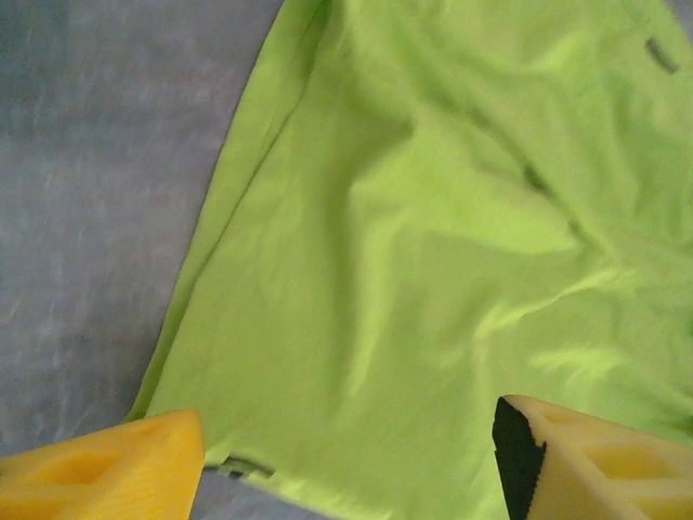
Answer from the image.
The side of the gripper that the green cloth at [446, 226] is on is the right.
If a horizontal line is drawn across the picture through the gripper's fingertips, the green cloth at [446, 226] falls above it.
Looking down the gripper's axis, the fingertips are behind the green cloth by 8 inches.
